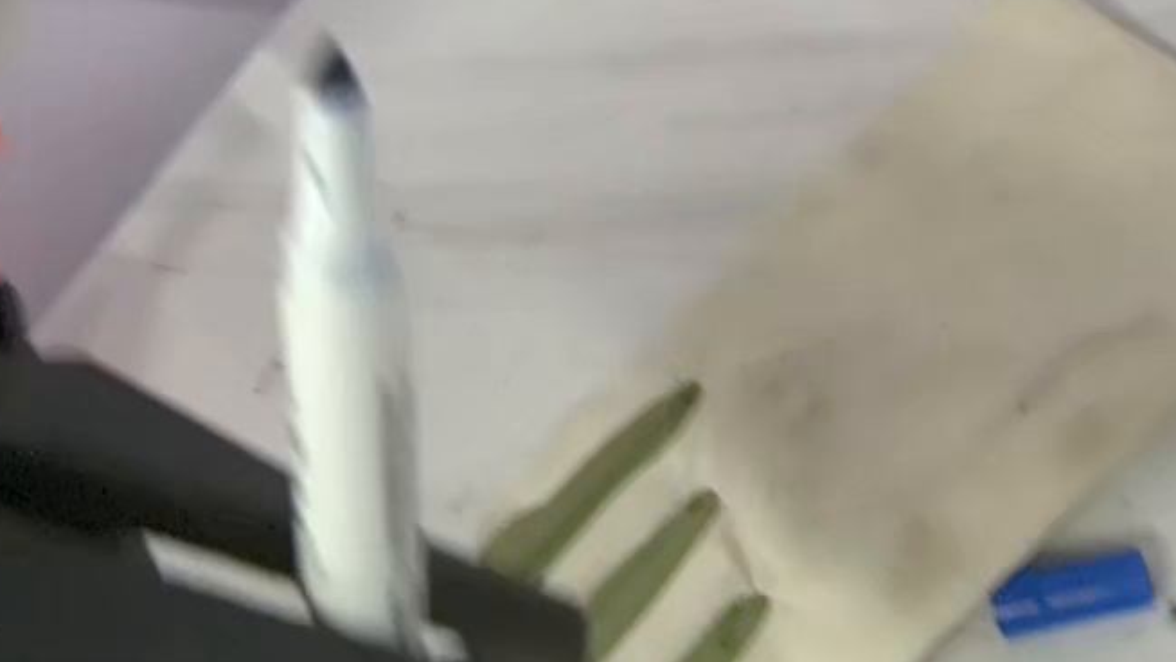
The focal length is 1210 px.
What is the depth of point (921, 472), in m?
0.295
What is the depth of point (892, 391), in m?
0.314
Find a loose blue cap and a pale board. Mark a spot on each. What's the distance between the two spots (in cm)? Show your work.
Loose blue cap: pixel (1081, 596), depth ≈ 27.0 cm
Pale board: pixel (955, 380), depth ≈ 30.5 cm
Difference across the image ≈ 4.7 cm
Depth difference = 30.5 - 27.0 = 3.5 cm
Distance = √(difference across the image² + depth difference²) = √(4.7² + 3.5²) = 5.9 cm
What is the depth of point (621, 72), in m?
0.450
